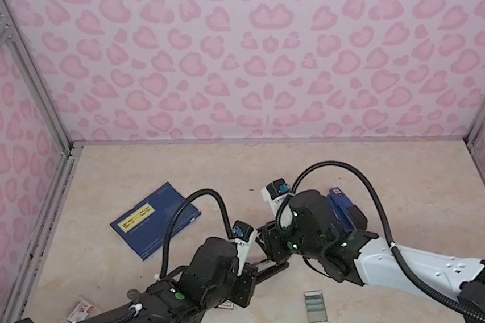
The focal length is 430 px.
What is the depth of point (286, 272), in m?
0.967
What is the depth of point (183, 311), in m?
0.611
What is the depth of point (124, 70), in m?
1.076
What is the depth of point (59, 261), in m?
0.995
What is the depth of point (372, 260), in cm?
62.1
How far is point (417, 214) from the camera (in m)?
1.074
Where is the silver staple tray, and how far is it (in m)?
(315, 305), 0.915 m
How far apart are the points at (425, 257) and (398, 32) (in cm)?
64.5
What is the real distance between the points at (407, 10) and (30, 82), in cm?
91.9
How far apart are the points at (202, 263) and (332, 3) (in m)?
0.660
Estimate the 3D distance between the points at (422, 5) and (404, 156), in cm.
41.0
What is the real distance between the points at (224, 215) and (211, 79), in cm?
49.2
